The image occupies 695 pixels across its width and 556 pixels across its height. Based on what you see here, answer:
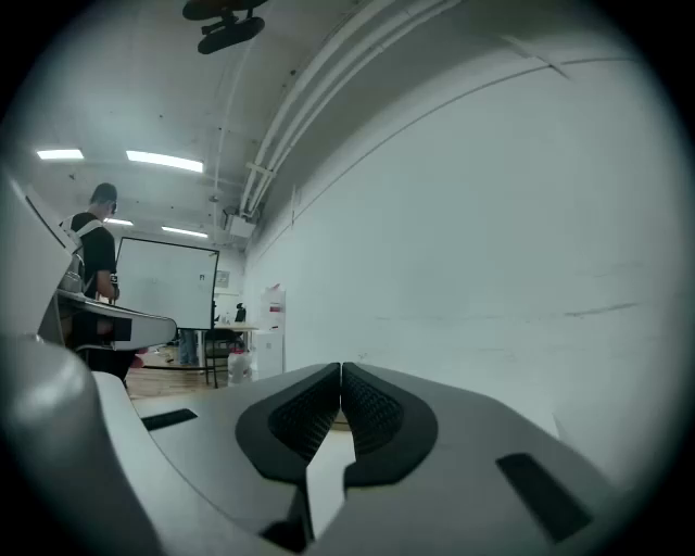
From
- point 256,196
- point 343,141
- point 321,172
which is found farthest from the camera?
point 256,196

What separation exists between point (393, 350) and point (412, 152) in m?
1.036

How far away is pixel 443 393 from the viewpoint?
6.2cm

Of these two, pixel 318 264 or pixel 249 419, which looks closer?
pixel 249 419

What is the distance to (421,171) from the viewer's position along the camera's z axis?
2.230ft

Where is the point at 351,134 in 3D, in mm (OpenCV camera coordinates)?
(54, -1356, 1186)

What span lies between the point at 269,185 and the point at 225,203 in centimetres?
106.5

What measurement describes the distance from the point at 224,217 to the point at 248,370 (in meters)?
3.209

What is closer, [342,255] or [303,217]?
[342,255]

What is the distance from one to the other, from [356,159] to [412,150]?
0.502m

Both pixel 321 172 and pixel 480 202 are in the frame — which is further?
pixel 321 172

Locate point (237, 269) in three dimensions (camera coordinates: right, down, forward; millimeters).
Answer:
(-3223, -403, 4376)

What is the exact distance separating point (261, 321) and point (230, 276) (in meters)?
3.647

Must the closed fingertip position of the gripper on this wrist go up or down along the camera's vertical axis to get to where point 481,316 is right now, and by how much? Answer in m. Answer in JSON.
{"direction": "down", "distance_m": 0.060}

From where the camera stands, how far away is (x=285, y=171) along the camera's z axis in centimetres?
242.1

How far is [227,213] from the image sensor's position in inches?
106.65

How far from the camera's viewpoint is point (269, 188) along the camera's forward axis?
2833 millimetres

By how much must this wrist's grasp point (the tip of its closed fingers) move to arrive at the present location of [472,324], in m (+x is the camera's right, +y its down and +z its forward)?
(0.451, 0.089, 0.373)

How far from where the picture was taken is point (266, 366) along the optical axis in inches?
59.39

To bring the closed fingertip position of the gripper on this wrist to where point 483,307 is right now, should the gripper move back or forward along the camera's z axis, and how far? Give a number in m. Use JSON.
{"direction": "forward", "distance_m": 0.353}

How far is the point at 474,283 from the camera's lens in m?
0.494

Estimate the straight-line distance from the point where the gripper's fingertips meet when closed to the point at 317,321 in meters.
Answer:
1.141

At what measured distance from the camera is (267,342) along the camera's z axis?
1.556 metres

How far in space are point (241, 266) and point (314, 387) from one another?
5424 mm

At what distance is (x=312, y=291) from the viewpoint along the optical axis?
1.320 meters

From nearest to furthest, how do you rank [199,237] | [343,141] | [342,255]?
[342,255]
[343,141]
[199,237]

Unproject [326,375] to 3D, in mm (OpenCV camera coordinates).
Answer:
(-11, 53, 88)
